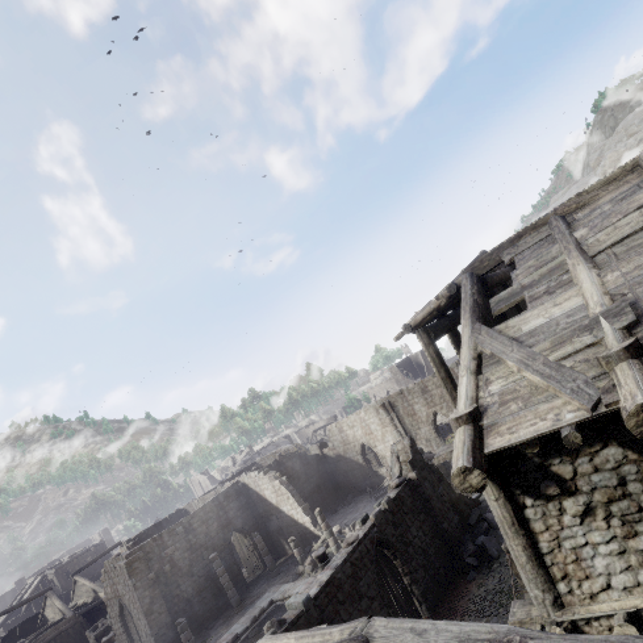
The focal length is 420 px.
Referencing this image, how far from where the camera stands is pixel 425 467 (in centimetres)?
1876

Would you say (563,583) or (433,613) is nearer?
(563,583)

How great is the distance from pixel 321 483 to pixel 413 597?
2564 cm

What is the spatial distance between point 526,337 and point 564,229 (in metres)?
3.11

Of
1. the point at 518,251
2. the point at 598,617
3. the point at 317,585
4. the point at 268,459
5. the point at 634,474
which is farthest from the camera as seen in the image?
the point at 268,459

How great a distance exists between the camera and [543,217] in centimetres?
988

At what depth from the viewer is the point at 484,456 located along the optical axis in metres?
6.27

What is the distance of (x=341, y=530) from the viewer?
96.7ft

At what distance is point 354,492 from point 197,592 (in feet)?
51.5

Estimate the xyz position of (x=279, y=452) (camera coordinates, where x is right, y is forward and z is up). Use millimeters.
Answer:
(-4386, 44982, -14257)

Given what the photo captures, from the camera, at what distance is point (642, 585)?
561 cm

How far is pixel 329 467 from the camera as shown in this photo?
41355 millimetres

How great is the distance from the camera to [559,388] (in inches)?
231

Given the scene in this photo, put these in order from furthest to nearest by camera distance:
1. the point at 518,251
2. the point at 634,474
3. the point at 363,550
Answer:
the point at 363,550
the point at 518,251
the point at 634,474

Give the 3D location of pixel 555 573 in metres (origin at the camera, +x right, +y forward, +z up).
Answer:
(3.70, 6.28, -4.00)

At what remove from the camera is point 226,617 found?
1080 inches

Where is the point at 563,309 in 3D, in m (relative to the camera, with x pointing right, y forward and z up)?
(4.35, 7.29, 0.19)

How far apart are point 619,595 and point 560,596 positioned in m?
0.83

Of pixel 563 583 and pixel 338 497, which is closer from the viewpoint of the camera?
pixel 563 583

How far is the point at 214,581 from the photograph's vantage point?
97.1ft

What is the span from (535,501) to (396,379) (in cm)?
6154

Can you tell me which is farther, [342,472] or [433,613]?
[342,472]

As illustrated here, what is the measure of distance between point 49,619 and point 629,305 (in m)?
53.1
